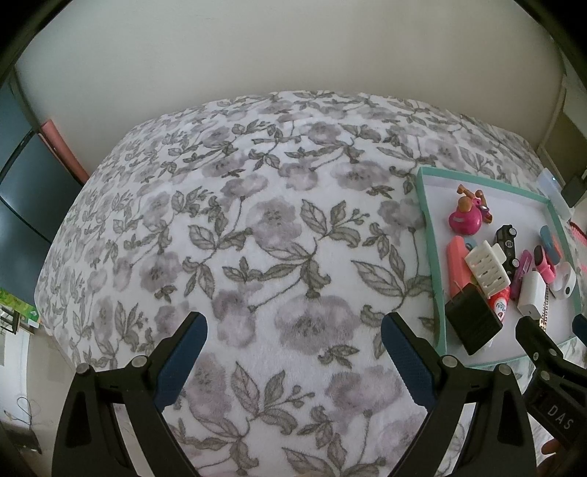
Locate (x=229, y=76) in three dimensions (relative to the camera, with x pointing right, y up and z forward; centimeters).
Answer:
(-17.1, 47.5, 45.7)

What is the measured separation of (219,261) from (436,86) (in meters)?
0.599

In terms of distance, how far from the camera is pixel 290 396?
177 millimetres

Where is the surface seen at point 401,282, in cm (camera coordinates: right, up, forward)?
(11.1, -3.1, 21.0)

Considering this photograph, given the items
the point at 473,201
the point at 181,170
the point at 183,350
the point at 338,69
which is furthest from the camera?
the point at 338,69

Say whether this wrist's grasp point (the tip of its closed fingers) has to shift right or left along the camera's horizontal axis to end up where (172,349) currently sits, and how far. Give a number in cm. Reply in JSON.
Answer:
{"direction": "left", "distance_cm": 4.7}

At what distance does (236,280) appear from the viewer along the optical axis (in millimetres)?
240

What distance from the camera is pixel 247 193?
0.298 m

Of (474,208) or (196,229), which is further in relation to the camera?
(196,229)

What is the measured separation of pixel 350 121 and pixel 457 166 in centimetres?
20.2

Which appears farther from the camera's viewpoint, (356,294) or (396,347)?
(356,294)

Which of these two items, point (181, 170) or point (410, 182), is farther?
point (181, 170)

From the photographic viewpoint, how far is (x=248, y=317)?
0.717 ft

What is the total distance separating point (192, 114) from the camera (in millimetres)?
491

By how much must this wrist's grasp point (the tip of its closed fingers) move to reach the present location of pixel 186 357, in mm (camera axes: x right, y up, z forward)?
(-45, -11, -48)

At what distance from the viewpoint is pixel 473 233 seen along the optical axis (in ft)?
0.631

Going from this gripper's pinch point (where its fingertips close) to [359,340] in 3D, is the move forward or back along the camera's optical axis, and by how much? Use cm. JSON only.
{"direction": "forward", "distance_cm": 6.2}

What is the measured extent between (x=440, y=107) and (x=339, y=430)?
61.3 cm

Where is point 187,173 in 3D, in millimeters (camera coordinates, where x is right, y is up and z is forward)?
(-184, 139, 347)

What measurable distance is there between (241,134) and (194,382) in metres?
0.404

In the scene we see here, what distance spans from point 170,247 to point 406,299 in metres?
0.296

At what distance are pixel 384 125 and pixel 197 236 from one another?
1.173ft

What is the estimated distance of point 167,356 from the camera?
0.069 metres

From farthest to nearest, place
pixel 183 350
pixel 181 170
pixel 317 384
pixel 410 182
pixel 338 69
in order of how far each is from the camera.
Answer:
1. pixel 338 69
2. pixel 181 170
3. pixel 410 182
4. pixel 317 384
5. pixel 183 350

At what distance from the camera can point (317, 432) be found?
0.510 ft

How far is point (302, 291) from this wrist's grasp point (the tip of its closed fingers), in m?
0.093

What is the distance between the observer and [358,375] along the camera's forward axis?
6.95 inches
